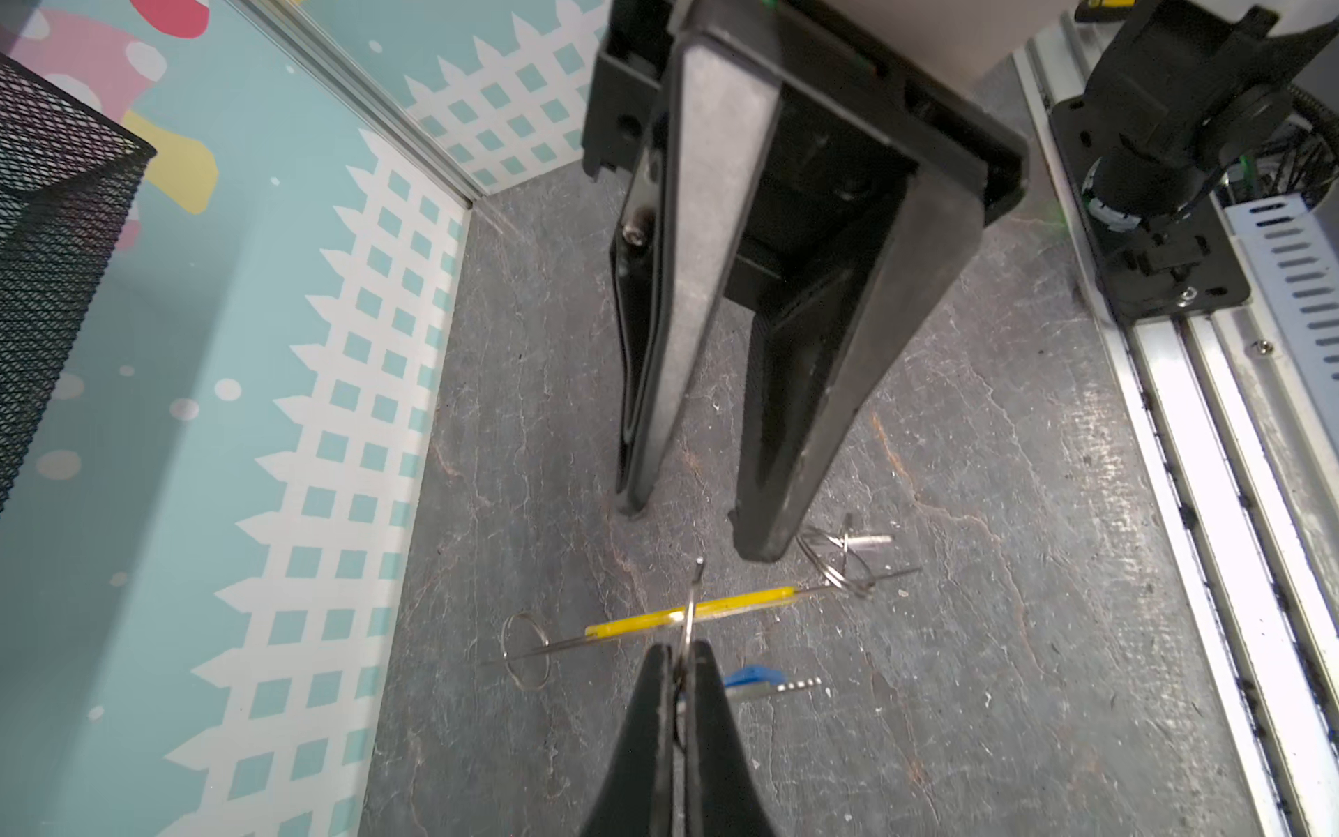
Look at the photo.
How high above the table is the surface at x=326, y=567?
6.2 centimeters

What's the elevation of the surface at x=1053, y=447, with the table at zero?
0.0 centimeters

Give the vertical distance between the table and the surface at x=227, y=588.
14.7 centimeters

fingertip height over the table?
31.4 centimeters

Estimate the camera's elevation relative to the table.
41.0 centimeters

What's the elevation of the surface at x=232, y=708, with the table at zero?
11.6 centimeters

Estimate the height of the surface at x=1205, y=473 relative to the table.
0.0 centimeters

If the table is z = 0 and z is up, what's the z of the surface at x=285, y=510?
11.7 centimeters

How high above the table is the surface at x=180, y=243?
26.3 centimeters

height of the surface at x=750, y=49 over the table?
35.1 centimeters

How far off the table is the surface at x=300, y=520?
10.1 centimeters

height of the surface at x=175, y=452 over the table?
21.5 centimeters

